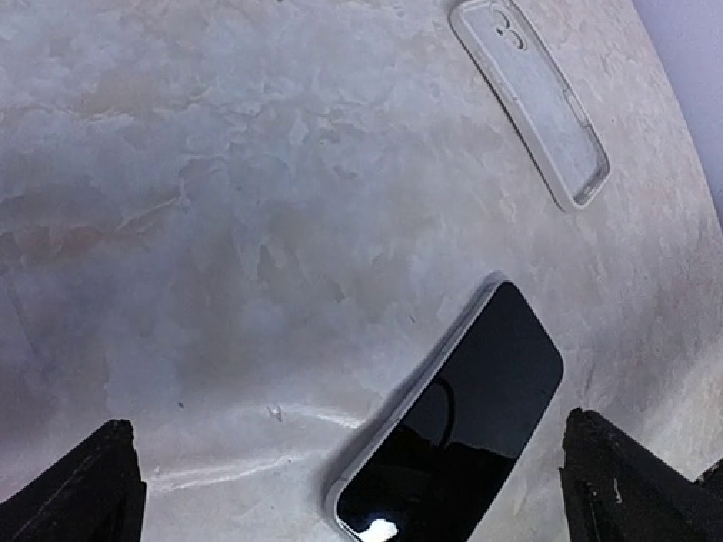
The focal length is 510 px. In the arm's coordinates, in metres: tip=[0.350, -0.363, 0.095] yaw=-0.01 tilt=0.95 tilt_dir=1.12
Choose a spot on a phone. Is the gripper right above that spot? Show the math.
Phone: at (423, 482)
Where the gripper would land: (226, 423)
Gap right in the picture ≈ 0.084 m
Gap up in the picture ≈ -0.030 m
Picture right, in the arm's axes = (cos(yaw), sin(yaw)) = (cos(-0.01), sin(-0.01)) = (1.000, -0.010)
Picture up, in the arm's axes = (-sin(yaw), cos(yaw)) = (0.010, 1.000)
Move = gap right × picture right + gap up × picture up = 0.084 × (1.000, -0.010) + (-0.030) × (0.010, 1.000) = (0.084, -0.031) m
New position = tip + move = (0.350, -0.363) + (0.084, -0.031) = (0.434, -0.394) m
Distance to move = √(0.084² + (-0.031)²) = 0.090 m
Lined up (within 0.02 m)? 0.090 ≥ 0.02, so no
